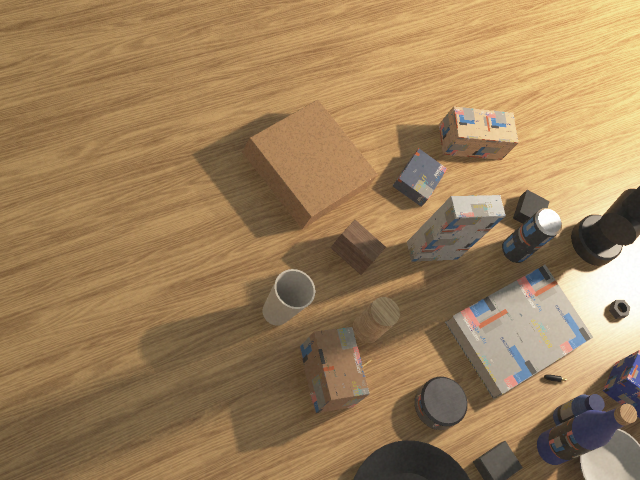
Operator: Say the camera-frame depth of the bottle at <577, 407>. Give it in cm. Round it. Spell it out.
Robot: One hundred seventy-four centimetres
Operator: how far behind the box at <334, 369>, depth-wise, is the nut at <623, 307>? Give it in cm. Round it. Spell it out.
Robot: Thirty-two centimetres
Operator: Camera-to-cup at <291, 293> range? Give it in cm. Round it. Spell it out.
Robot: One hundred seventy centimetres
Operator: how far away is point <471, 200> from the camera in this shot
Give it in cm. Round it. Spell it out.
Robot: One hundred seventy-one centimetres
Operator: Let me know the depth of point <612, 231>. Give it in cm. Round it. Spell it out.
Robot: One hundred eighty-eight centimetres
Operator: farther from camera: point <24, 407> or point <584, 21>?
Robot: Point <584, 21>
